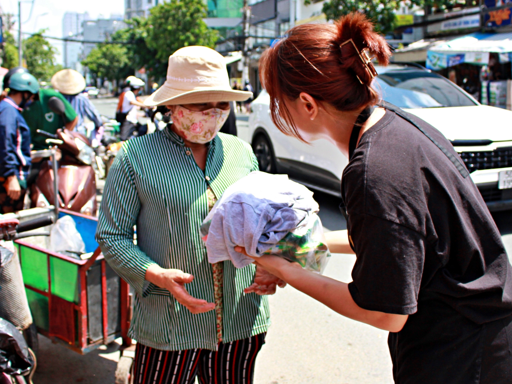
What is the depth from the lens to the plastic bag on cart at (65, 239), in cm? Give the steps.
Edge pixels: (67, 215), (67, 255)
Real size parallel to the image plane ≈ 26.7 cm
Apparent size = 255 − 215 = 40 px
Focal length ≈ 520 px
Depth = focal length × real size ÷ apparent size = 520 × 26.7 ÷ 40 = 347.1 cm
